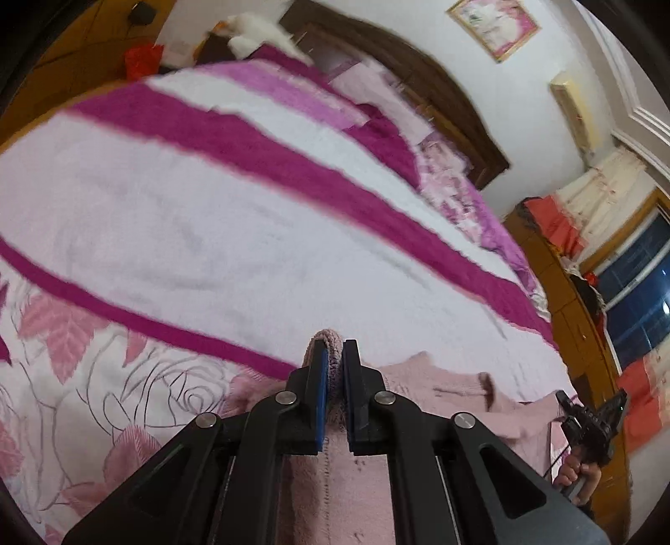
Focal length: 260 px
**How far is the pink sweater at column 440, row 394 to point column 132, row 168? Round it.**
40 cm

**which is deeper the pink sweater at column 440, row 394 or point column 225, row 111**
Point column 225, row 111, it's more distant.

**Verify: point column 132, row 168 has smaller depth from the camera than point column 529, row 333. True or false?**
True

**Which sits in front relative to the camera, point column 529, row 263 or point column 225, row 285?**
point column 225, row 285

